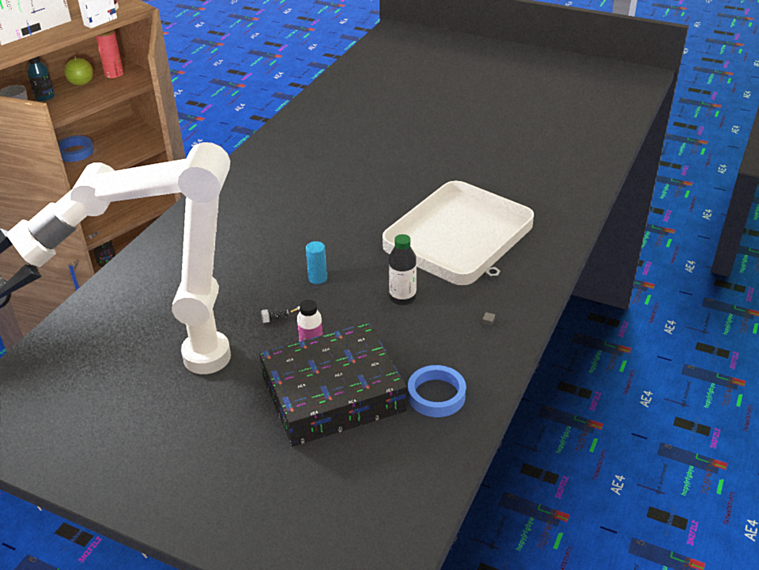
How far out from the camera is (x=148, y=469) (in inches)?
55.84

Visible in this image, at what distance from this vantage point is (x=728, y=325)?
2.926 m

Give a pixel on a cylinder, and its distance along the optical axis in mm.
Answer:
(316, 262), 1729 mm

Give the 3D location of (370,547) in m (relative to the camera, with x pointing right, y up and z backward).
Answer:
(-0.013, -0.381, -1.301)

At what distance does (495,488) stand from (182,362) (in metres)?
1.150

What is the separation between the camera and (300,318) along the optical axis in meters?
1.581

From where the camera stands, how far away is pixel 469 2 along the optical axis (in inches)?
102.00

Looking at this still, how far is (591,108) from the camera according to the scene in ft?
7.509

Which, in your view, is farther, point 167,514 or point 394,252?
point 394,252

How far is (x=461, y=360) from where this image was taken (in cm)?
159.4

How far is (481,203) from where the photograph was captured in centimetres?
196.6

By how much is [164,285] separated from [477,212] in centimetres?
67.7

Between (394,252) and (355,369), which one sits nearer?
(355,369)

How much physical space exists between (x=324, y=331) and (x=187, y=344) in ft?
0.820

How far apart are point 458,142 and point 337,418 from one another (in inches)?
37.59

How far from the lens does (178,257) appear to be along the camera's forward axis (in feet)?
6.033

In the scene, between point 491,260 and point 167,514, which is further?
point 491,260

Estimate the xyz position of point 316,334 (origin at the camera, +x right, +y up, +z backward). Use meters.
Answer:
(-0.112, -0.088, -1.596)
